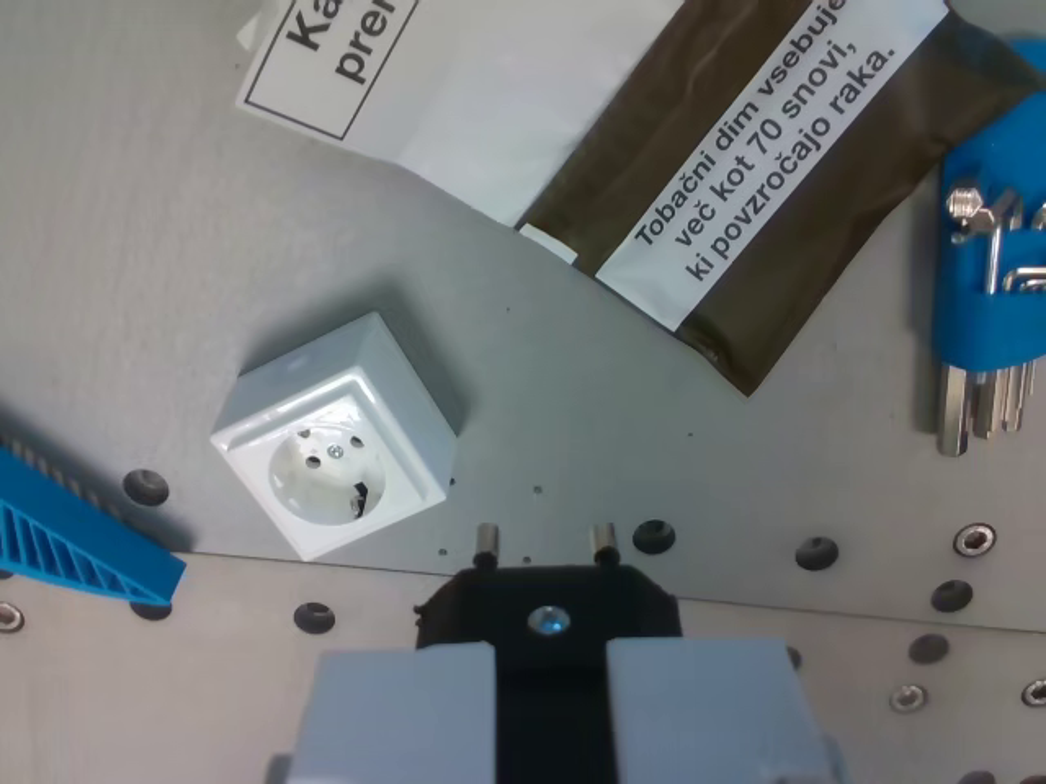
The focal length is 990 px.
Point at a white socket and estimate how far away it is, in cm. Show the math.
Location: (335, 436)
Opposite edges: (246, 485), (428, 396)
Size in the image = √((428 - 246)² + (485 - 396)²) = 203 px
Real size ≈ 7.5 cm
Depth = focal length · real size / size in the image = 990 · 7.5 / 203 = 36.6 cm
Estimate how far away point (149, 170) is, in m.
0.350
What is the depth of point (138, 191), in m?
0.354
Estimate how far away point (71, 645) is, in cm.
44.8
